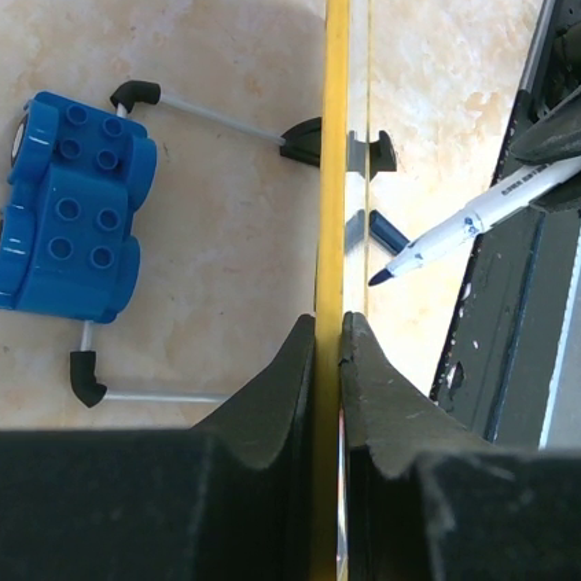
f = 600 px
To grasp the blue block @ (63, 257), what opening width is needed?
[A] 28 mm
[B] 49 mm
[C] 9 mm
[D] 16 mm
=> [B] 49 mm
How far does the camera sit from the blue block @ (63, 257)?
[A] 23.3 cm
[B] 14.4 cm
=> [A] 23.3 cm
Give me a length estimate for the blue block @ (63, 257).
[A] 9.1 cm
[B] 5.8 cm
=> [A] 9.1 cm
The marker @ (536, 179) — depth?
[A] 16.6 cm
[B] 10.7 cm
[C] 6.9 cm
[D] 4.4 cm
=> [A] 16.6 cm
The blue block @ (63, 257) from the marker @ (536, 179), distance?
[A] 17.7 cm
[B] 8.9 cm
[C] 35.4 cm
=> [A] 17.7 cm
